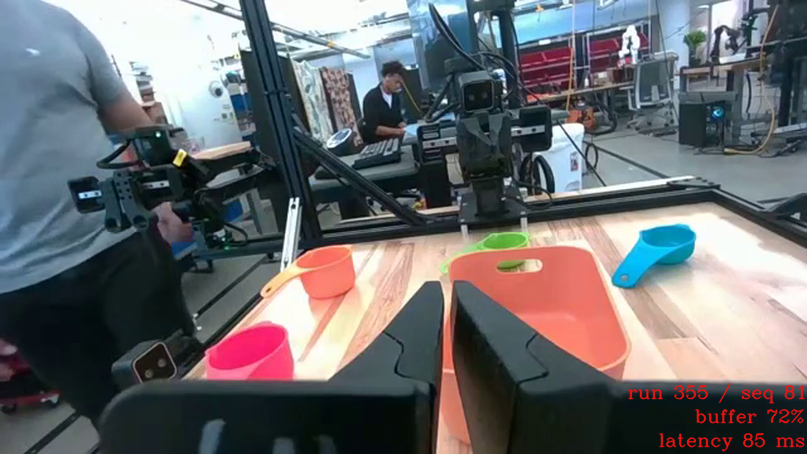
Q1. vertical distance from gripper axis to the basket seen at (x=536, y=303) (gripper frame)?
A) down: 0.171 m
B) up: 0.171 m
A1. A)

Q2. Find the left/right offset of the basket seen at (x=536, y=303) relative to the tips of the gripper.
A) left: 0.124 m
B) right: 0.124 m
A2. B)

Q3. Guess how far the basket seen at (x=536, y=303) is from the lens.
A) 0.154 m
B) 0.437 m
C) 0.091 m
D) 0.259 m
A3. B)

